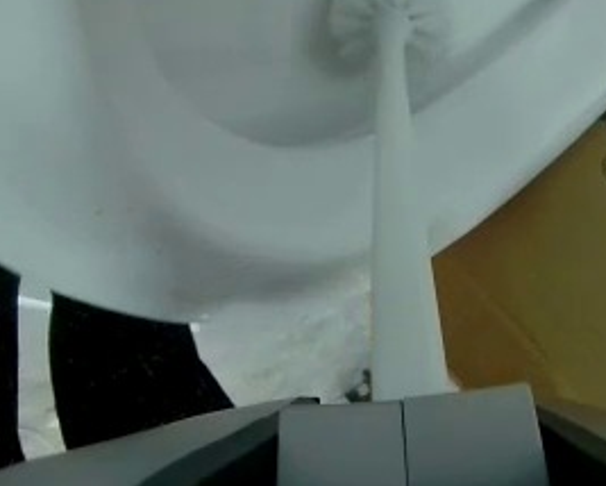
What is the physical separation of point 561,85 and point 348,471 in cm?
26.6

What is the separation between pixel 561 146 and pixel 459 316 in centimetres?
17.7

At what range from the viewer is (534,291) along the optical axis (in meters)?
0.246

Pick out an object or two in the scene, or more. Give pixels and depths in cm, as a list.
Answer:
- toilet brush (391, 166): 13.4 cm

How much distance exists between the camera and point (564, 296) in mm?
230

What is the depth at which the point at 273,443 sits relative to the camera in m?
0.089

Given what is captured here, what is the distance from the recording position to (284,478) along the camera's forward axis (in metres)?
0.078

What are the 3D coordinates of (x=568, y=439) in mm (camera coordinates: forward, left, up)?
(58, -58, -49)

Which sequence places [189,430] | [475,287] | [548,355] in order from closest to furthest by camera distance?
[189,430], [548,355], [475,287]

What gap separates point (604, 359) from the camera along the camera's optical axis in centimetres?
20.0

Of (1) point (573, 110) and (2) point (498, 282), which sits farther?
(2) point (498, 282)

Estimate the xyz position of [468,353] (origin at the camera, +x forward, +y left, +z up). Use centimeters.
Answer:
(27.6, -14.4, -10.3)

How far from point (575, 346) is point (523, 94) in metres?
0.214

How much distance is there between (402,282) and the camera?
0.368 feet

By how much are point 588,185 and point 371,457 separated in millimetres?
297

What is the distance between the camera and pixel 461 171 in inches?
7.87

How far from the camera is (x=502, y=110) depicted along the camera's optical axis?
20.0 cm

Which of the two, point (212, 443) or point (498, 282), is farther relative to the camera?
point (498, 282)
